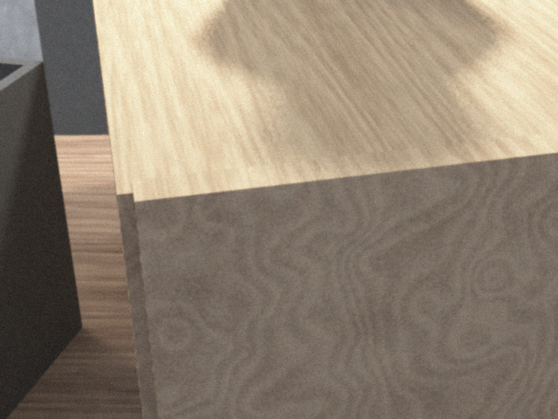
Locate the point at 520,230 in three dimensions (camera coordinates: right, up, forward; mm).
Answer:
(57, -5, 238)

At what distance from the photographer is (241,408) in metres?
0.25

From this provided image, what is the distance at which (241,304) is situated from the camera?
23.2cm

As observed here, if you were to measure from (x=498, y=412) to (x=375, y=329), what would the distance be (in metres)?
0.05

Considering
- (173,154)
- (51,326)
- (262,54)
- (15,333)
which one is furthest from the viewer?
(51,326)

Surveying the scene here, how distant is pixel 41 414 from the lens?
54.2 cm

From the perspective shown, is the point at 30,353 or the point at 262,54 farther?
the point at 30,353

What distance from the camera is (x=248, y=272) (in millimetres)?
229

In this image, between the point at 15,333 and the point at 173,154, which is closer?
the point at 173,154

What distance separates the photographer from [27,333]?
21.66 inches

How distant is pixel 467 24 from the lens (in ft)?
1.03

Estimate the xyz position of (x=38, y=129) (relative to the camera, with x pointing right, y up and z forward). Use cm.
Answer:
(-12.8, 4.2, 53.6)

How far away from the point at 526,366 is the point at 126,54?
0.14 metres

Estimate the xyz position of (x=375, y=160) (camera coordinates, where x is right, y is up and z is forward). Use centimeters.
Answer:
(2.2, 1.1, 22.9)

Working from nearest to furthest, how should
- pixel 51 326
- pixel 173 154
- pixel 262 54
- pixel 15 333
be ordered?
pixel 173 154, pixel 262 54, pixel 15 333, pixel 51 326

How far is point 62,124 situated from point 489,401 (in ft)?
8.58

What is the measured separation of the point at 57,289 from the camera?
57.7cm

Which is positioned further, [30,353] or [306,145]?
[30,353]

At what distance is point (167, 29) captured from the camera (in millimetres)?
318

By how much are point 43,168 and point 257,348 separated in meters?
0.34

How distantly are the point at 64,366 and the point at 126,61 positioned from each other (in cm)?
32.5

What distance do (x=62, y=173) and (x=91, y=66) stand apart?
244.5cm

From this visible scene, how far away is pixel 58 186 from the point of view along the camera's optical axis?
564mm
